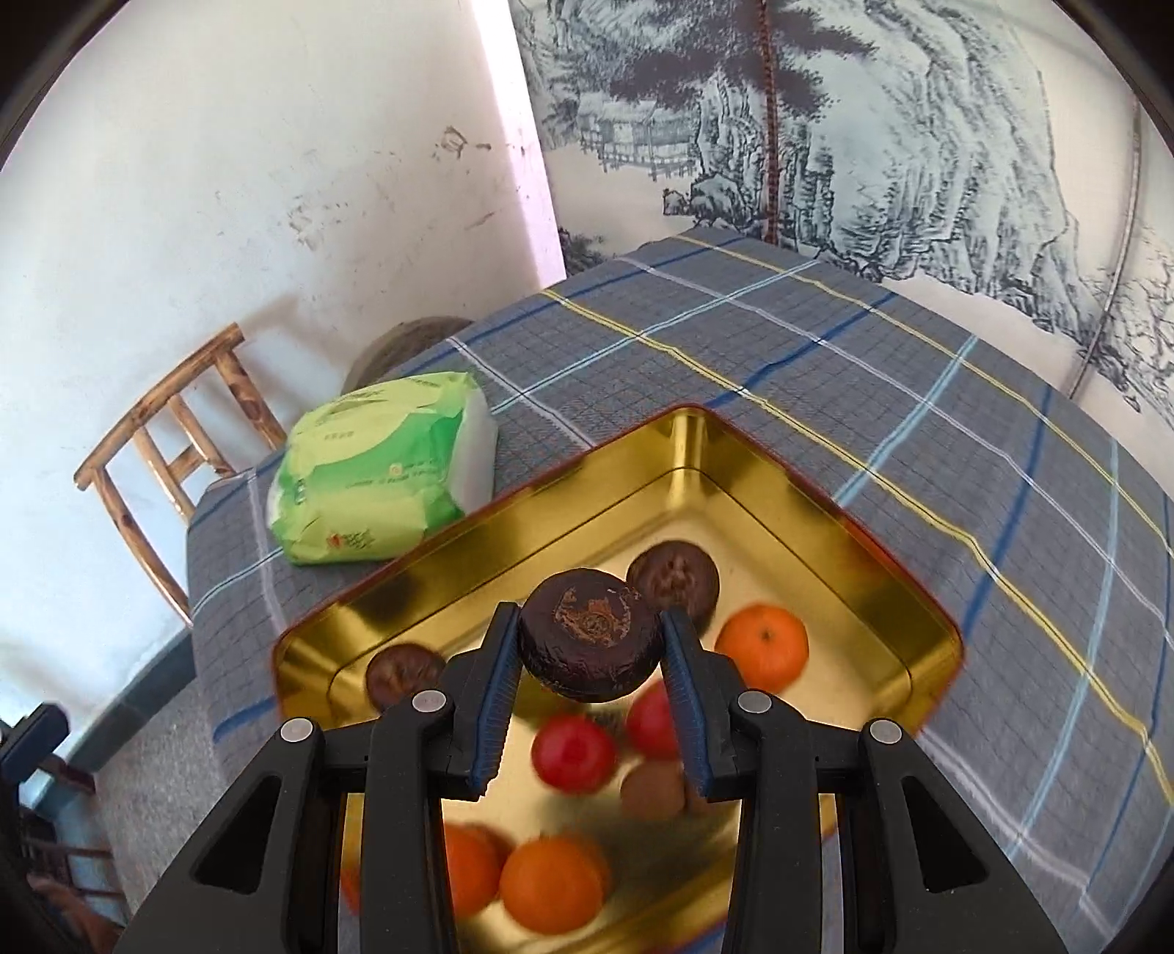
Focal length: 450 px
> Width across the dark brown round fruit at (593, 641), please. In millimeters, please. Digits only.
37
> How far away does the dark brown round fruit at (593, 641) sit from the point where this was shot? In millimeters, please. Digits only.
107
